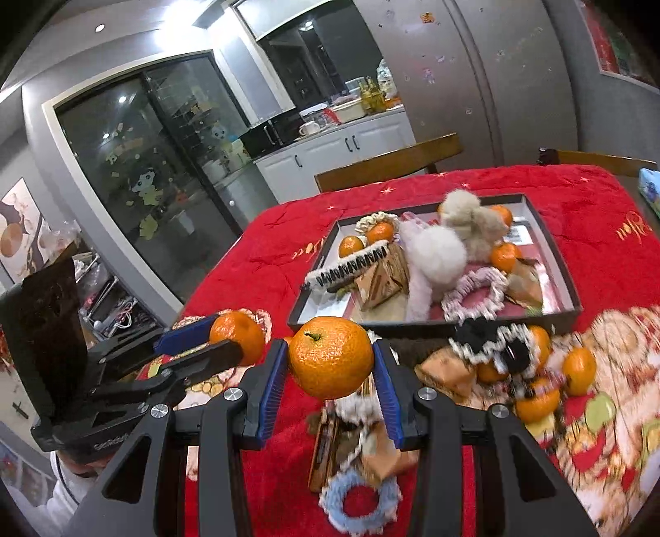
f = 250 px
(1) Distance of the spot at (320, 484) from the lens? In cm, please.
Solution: 16.6 cm.
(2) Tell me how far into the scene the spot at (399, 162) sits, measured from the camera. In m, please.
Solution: 0.741 m.
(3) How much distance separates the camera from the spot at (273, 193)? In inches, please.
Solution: 85.7 in.
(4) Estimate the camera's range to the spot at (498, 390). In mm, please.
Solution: 164 mm.
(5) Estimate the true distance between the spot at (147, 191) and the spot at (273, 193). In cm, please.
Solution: 113.9 cm.
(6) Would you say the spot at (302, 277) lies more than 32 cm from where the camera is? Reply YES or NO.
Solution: YES.
